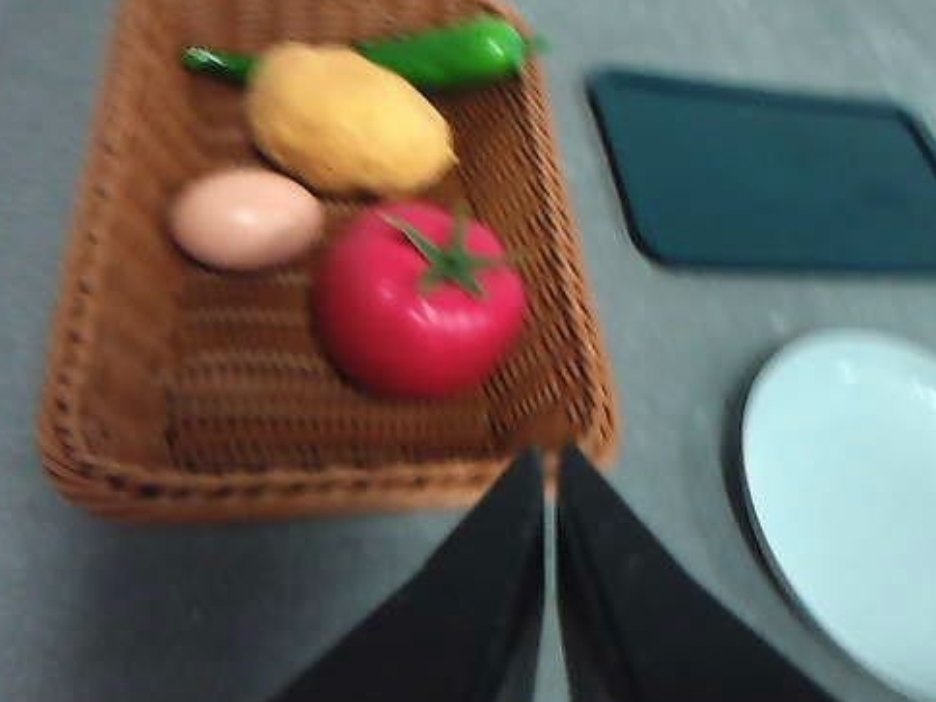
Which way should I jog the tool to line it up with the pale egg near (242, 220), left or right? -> left
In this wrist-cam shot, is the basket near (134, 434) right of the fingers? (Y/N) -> N.
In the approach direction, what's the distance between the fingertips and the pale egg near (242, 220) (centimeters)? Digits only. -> 23.5
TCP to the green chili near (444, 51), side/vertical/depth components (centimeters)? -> left 5.4, up 1.6 and forward 34.3
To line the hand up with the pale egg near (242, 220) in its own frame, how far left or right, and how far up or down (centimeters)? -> left 12.7 and down 3.9
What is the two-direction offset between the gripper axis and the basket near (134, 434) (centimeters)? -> left 14.9 and down 9.6
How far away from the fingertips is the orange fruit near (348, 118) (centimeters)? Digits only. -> 29.1
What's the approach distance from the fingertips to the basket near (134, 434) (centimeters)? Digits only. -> 16.6
